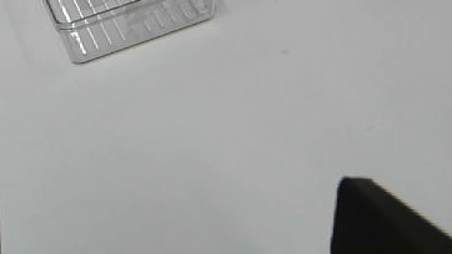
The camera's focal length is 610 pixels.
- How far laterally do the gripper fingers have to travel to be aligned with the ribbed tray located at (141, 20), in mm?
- left: 11 millimetres
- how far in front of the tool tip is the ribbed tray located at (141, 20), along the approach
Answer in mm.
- 345 millimetres
